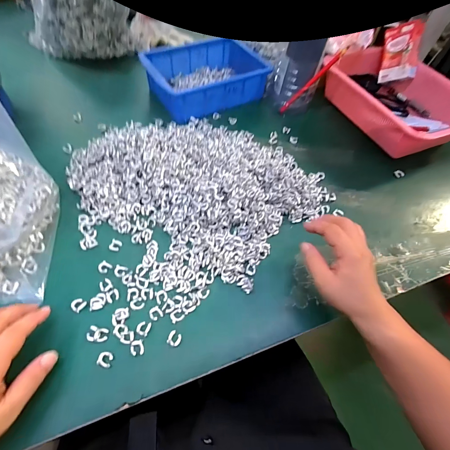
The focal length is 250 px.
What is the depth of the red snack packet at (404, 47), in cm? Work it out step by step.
Edges: (421, 19), (378, 83)
Actual size ≈ 16.9 cm
Size in pixels = √((421 − 378)² + (83 − 19)²) = 77 px
Depth = focal length × actual size ÷ size in pixels = 250 × 16.9 ÷ 77 = 54.9 cm
